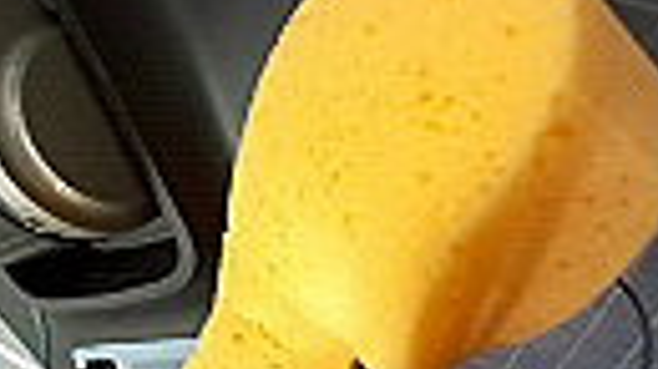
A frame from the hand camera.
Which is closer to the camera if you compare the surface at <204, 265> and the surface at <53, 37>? the surface at <53, 37>
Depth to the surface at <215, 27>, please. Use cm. roughly 22.6 cm
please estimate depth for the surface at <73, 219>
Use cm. roughly 21.6 cm
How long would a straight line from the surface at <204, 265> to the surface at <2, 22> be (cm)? roughly 16.4 cm
